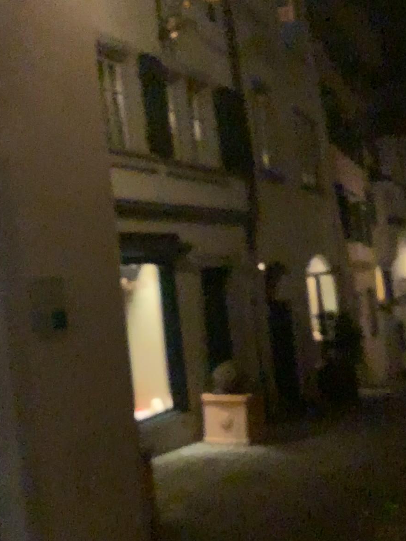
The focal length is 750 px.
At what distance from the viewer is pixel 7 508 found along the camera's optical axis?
3507mm

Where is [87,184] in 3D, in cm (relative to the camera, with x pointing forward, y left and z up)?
(446, 69, 51)

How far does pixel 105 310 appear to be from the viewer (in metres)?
4.43

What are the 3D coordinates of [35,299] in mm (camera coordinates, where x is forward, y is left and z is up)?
(3707, 831, -145)

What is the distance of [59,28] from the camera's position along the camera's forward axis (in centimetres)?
428

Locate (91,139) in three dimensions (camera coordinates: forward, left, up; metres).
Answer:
(4.58, 0.68, 0.80)

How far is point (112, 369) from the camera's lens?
438 cm

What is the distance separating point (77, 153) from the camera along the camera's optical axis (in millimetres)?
4353

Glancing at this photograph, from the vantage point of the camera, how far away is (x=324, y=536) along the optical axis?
16.0 ft

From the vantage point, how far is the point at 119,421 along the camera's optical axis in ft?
14.6

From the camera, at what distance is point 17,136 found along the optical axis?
12.1 ft

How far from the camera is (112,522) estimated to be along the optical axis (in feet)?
13.9
